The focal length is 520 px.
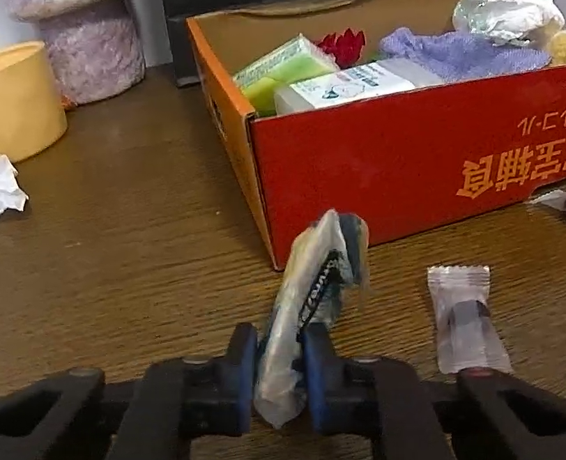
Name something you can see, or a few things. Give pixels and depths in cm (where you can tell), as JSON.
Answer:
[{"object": "clear wrapped candy", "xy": [466, 320]}, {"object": "yellow mug", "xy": [3, 104], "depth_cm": 34.1}, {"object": "red cardboard box", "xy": [494, 153], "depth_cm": 21.5}, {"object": "crumpled blue-and-clear snack wrapper", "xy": [320, 279]}]

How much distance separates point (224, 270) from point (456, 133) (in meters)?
0.116

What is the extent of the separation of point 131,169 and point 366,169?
185 mm

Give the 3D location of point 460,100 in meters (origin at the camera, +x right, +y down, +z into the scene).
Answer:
(0.071, -0.051, 0.194)

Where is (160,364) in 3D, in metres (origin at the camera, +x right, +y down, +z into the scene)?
(-0.024, 0.027, 0.098)

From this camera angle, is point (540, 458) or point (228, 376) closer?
point (540, 458)

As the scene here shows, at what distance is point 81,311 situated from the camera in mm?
219

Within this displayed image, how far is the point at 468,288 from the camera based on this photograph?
7.32 inches

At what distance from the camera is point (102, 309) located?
21.9 cm

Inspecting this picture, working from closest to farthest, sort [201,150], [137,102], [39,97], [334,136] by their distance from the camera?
[334,136]
[201,150]
[39,97]
[137,102]

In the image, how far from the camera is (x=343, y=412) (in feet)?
0.316

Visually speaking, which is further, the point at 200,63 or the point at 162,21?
the point at 162,21

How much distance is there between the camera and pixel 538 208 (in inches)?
9.23

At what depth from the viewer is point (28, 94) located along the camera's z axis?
35.4 centimetres

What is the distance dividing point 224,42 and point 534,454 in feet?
1.210

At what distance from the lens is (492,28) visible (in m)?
0.292

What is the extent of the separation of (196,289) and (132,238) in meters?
0.060

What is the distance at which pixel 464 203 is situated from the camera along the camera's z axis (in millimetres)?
228
